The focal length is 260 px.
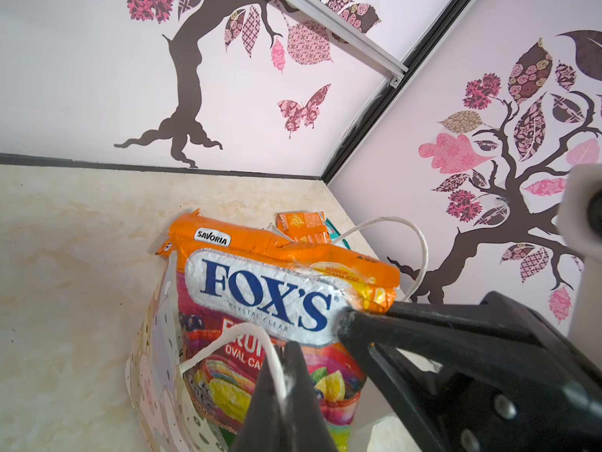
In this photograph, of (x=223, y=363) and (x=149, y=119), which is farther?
(x=149, y=119)

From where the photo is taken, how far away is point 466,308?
135 mm

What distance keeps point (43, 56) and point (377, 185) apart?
885 mm

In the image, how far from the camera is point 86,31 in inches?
14.43

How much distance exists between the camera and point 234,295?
0.133 m

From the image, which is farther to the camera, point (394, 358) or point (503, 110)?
point (503, 110)

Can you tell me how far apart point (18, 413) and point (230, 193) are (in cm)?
49.7

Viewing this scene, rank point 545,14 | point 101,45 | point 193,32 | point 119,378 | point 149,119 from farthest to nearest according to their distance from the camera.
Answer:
point 545,14 > point 149,119 > point 193,32 > point 101,45 > point 119,378

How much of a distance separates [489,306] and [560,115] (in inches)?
29.38

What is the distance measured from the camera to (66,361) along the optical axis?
305 mm

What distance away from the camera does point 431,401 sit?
131mm

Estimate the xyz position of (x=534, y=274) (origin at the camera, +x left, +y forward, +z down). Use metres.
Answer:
(-0.575, 0.688, 0.110)

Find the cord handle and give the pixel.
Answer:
(246, 329)

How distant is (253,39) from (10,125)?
0.464 metres

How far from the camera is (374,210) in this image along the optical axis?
94.1cm

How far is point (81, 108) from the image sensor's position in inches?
17.03

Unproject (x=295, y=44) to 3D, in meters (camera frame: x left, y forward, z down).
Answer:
(0.014, 0.584, -0.398)

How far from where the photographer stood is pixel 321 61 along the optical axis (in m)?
0.660
